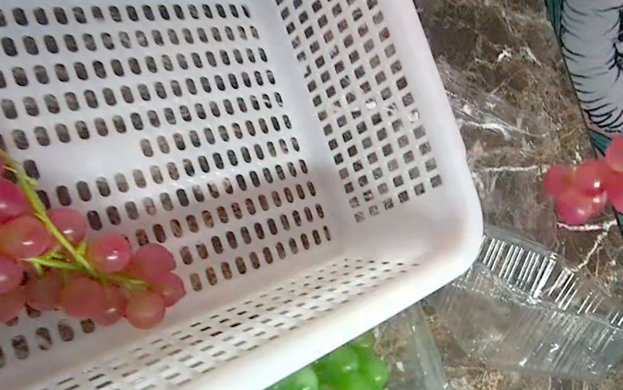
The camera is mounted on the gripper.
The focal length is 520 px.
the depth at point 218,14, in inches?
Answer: 15.3
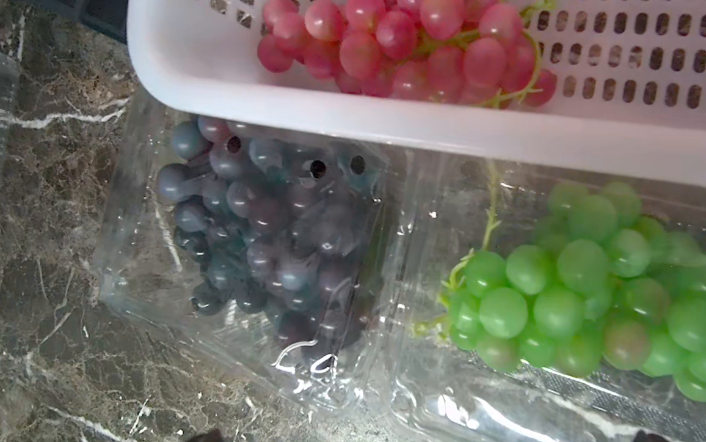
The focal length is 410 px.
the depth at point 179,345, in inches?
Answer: 12.7
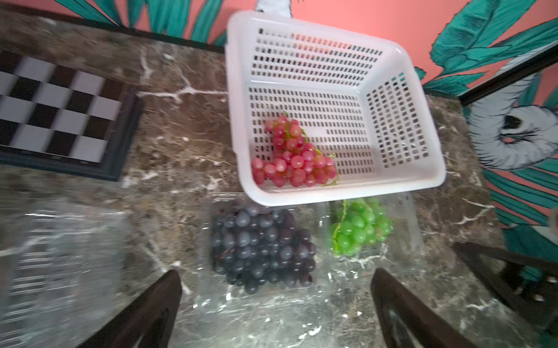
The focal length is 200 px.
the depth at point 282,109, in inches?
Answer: 15.0
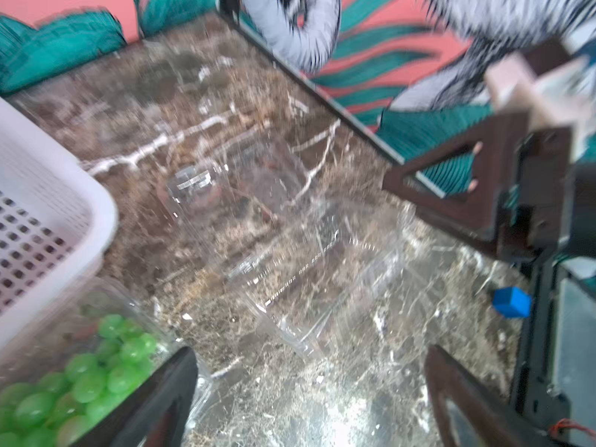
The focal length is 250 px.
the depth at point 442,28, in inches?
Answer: 13.0
